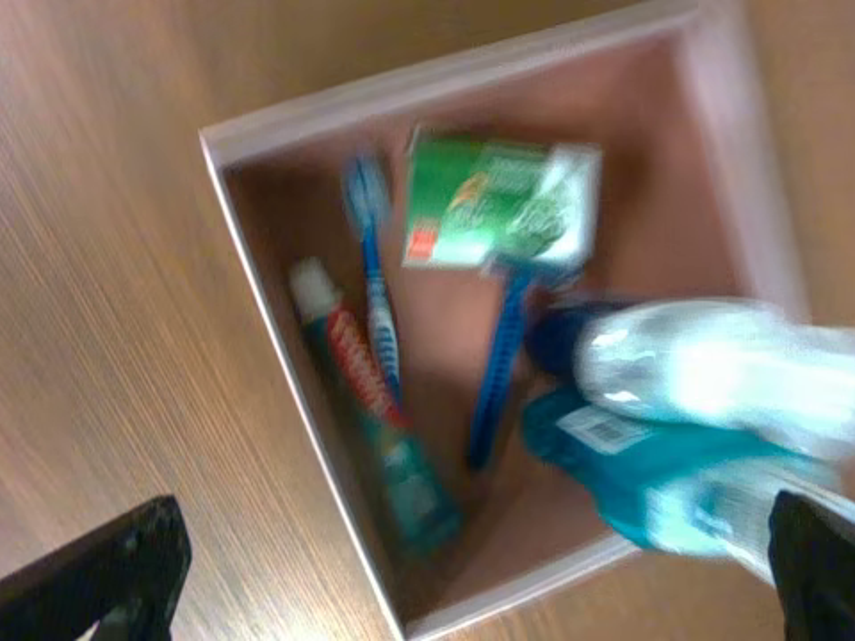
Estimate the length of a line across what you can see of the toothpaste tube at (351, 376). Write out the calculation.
Physical size ≈ 14.8 cm
Edges: (293, 267), (439, 543)
Apparent size = sqrt((439 - 293)^2 + (543 - 267)^2) = 312 px
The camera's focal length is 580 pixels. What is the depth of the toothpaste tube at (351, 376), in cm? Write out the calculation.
Depth = focal length * physical size / apparent size = 580 * 14.8 / 312 = 27.5 cm
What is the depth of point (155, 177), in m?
0.244
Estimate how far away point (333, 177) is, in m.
0.257
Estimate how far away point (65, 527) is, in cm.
25.4
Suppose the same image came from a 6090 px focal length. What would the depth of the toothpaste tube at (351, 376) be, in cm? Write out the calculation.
Depth = focal length * physical size / apparent size = 6090 * 14.8 / 312 = 288.9 cm
